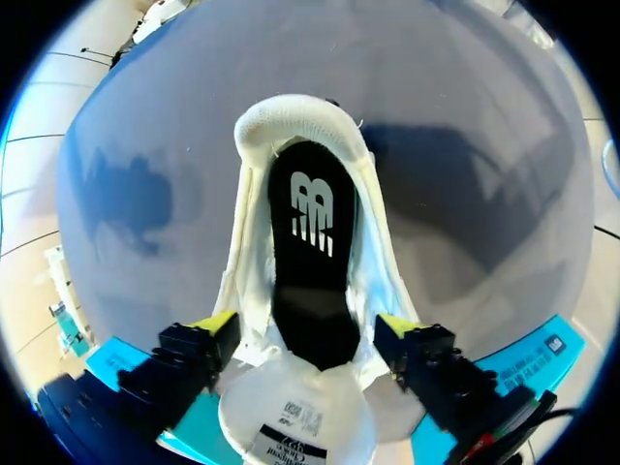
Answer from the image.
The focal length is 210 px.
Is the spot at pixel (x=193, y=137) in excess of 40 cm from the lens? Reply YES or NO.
NO

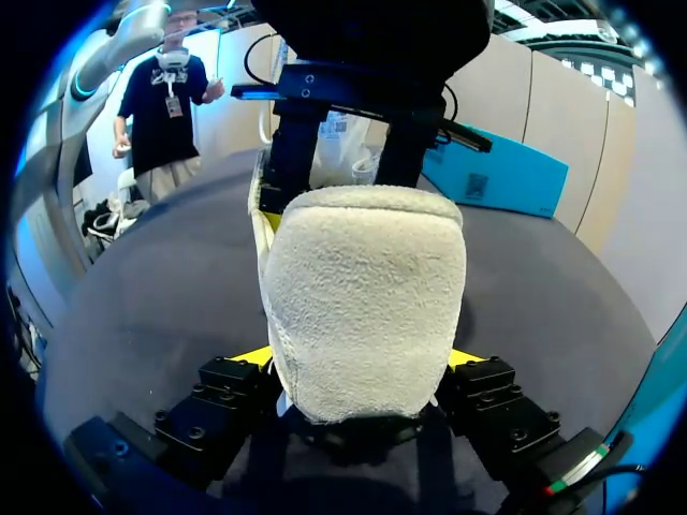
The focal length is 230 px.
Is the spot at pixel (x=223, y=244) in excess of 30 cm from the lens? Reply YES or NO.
NO

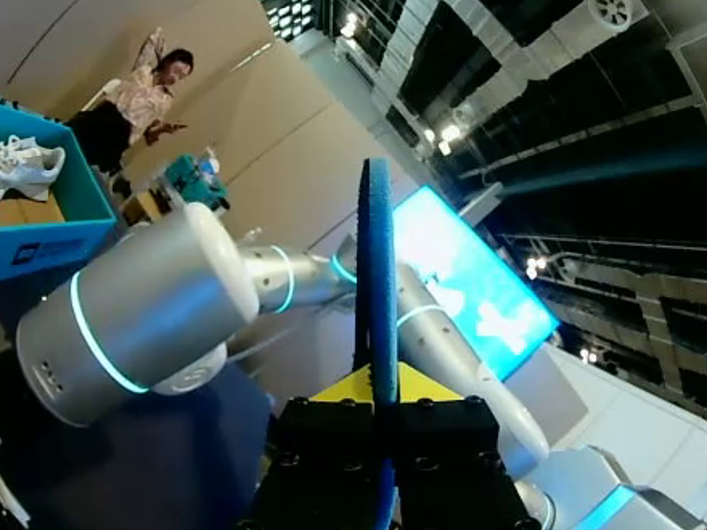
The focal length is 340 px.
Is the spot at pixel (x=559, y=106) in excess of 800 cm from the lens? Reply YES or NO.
NO

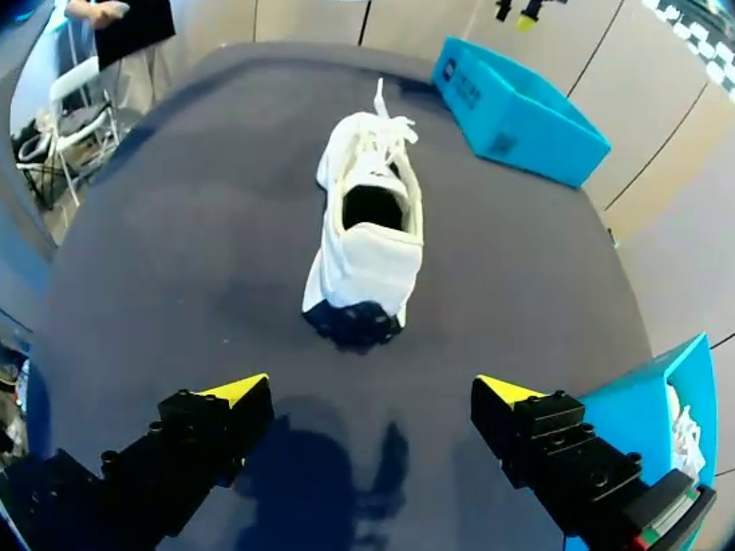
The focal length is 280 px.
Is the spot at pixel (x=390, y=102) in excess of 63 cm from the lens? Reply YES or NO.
NO

